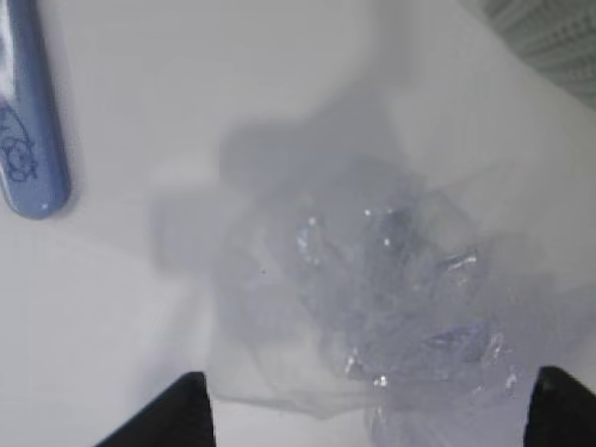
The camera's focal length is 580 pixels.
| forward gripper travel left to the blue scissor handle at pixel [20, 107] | 0.05 meters |
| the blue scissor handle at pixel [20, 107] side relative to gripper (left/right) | left |
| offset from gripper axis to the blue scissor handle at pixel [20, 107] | 0.09 meters to the left and 0.05 meters up |
